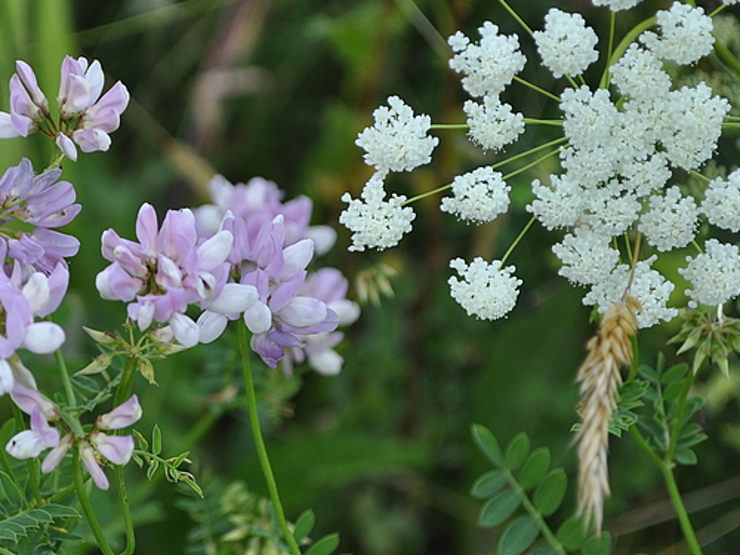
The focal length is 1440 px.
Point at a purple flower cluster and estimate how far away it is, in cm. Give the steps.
Pixel: (234, 274)
Edges: (101, 247), (355, 307)
Span in the image = √((355 - 101)² + (307 - 247)²) = 261 px
Physical span ≈ 4.4 cm
Depth = focal length × physical span / span in the image = 1440 × 4.4 / 261 = 24.3 cm
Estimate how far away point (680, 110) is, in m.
0.230
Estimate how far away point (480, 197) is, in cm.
23.5
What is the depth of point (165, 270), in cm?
22.7
